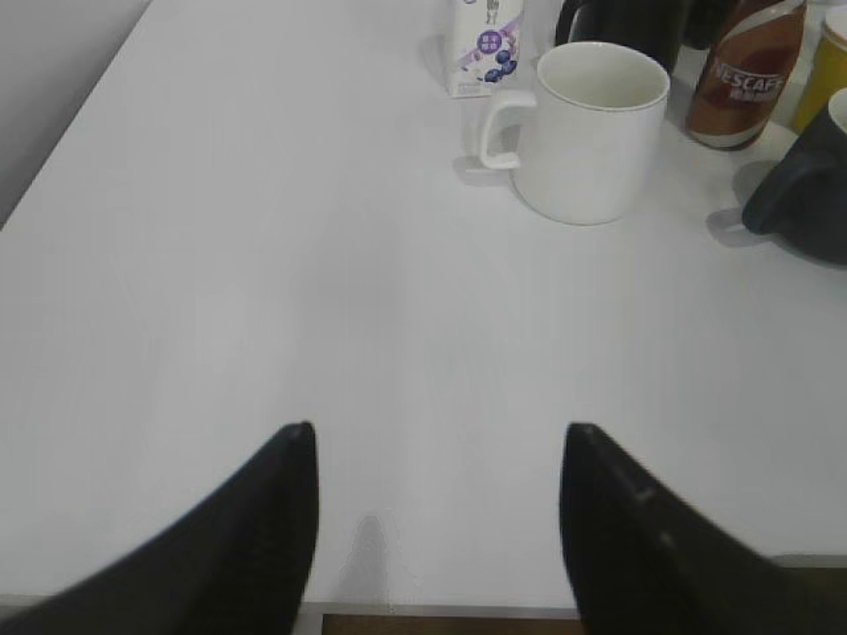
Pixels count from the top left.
**Ignoring the half of the frame that the white cup is missing from, which half remains to look at, right or left?**
right

**To crop the bottle seen at (751, 62) out of the photo while keeping the white cup, which edge should you trim from: top or bottom?**
top

**In a horizontally flipped copy of this photo, is the white cup to the right or left of the bottle seen at (751, 62)?**
right

